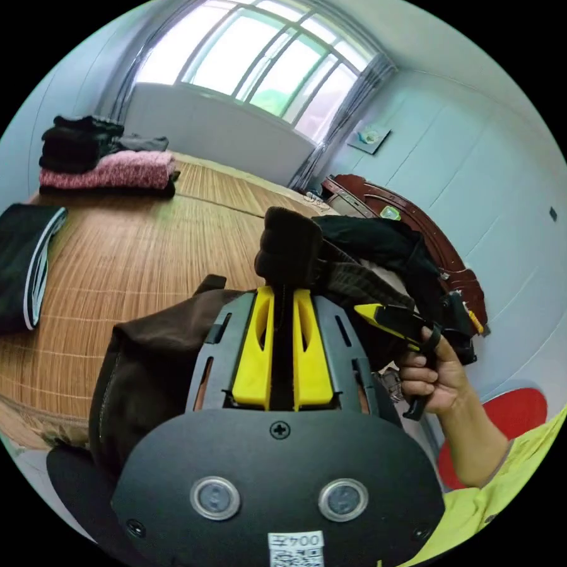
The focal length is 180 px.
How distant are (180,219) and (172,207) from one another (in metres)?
0.097

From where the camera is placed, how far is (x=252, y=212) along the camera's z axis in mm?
910

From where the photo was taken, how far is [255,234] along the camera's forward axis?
2.464 ft

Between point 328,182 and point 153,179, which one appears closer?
point 153,179

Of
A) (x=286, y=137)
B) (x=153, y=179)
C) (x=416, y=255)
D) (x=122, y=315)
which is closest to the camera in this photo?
(x=122, y=315)

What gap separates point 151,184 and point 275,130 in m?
2.263

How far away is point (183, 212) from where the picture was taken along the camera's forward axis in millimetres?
595

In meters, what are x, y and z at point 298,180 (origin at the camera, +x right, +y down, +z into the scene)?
(0.250, -1.655, 2.582)

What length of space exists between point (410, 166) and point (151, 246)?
2583mm

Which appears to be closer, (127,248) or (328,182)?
(127,248)

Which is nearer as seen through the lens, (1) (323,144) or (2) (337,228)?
(2) (337,228)

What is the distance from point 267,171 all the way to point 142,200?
228.4 centimetres

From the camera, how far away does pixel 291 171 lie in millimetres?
2501

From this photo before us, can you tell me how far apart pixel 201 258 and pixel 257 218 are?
0.491 metres

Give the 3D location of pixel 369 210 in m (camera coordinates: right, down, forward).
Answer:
(1.013, -0.862, 1.857)

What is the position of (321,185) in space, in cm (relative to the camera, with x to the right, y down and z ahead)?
(57.9, -147.0, 240.6)

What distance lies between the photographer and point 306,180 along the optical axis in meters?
2.621

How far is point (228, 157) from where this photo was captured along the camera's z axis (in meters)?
1.940

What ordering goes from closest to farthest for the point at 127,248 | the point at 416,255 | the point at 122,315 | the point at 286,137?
the point at 122,315 < the point at 127,248 < the point at 416,255 < the point at 286,137

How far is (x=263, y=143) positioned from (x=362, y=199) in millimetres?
1524

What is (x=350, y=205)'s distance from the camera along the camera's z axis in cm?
201.1

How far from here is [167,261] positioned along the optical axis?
1.357ft

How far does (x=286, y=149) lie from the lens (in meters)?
2.193
